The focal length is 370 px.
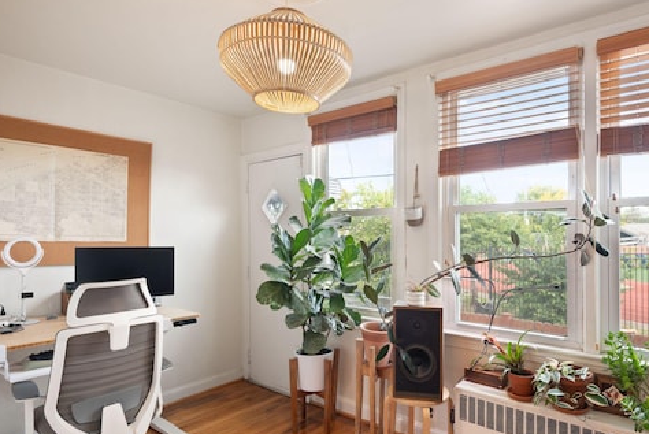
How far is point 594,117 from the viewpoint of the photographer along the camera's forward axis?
187cm

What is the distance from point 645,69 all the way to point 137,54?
2.90m

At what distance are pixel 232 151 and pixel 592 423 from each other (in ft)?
11.4

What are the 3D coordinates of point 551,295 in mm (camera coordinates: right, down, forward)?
(1311, 449, 1990)

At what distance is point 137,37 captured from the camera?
2.38m

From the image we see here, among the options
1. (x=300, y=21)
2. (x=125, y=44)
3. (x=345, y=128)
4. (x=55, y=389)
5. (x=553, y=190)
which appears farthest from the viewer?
(x=345, y=128)

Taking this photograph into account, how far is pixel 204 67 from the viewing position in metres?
2.75

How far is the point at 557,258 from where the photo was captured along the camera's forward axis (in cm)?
198

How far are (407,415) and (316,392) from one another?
0.66 metres

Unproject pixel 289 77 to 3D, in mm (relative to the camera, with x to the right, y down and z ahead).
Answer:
(-117, -509, 1429)

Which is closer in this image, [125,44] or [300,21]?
[300,21]

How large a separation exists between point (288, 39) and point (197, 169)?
8.02 feet

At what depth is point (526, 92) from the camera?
2.11m

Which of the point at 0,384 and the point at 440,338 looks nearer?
the point at 440,338

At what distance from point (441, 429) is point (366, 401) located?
63cm

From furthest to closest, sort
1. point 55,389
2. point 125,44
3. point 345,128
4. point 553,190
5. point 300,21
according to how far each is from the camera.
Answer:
1. point 345,128
2. point 125,44
3. point 553,190
4. point 55,389
5. point 300,21

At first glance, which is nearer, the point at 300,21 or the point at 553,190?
the point at 300,21

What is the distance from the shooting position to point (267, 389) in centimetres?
342

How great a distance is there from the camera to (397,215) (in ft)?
8.67

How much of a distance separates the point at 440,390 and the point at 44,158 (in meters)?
2.97

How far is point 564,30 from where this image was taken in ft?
6.53

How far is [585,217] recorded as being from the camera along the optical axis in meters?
1.84

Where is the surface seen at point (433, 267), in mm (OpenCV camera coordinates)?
(743, 343, 2425)
